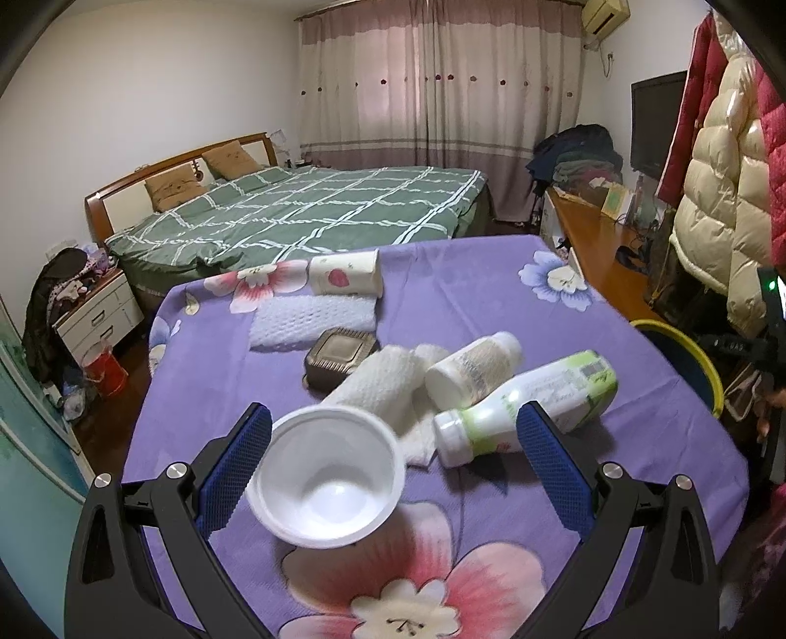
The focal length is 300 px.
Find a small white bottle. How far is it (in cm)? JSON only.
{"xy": [474, 364], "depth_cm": 22.4}
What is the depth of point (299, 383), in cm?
27.8
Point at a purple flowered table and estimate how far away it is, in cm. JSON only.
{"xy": [467, 305], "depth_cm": 36.5}
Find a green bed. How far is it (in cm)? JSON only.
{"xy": [320, 217], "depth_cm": 123.3}
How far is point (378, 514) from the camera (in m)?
0.134
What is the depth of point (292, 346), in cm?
31.3
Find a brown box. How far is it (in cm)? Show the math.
Location: (339, 352)
Edge pixels: (305, 383), (361, 331)
Size in the image = √((361 - 305)² + (383 - 331)²) = 76 px
Physical size ≈ 7.2 cm
Depth = focal length · physical size / size in the image = 300 · 7.2 / 76 = 28.4 cm
